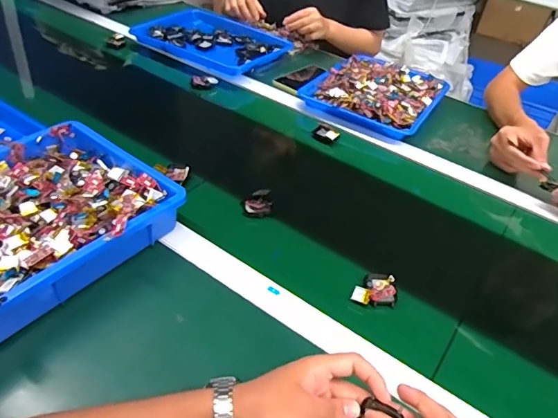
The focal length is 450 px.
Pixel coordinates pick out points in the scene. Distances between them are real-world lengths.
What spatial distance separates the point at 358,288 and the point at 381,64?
0.662 meters

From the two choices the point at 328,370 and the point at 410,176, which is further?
the point at 410,176

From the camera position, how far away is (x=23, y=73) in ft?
4.428

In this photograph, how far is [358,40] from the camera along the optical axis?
3.864ft

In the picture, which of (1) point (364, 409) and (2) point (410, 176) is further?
(2) point (410, 176)

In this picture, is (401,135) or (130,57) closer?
(401,135)

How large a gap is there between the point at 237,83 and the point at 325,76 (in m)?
0.186

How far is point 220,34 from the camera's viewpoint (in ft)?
3.392

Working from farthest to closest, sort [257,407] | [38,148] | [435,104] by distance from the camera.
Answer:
[435,104], [38,148], [257,407]

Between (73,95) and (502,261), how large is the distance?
4.665 ft

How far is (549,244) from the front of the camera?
2.450ft

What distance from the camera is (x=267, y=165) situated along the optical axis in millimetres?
1433

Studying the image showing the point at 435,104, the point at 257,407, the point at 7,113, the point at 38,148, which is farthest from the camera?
the point at 435,104

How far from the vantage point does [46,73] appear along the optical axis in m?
1.383

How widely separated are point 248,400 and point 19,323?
0.253 metres

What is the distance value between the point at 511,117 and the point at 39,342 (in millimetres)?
881

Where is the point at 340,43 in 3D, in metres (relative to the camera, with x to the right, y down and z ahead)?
(0.159, -0.430, 1.155)

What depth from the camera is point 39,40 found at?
1.274m

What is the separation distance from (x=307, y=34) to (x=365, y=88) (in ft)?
0.808

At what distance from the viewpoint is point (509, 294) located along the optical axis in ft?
3.480

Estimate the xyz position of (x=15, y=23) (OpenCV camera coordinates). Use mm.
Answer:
(-784, -551, 1326)

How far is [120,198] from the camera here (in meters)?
0.556

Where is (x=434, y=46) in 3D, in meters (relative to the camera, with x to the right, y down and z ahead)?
(0.519, -0.542, 1.488)
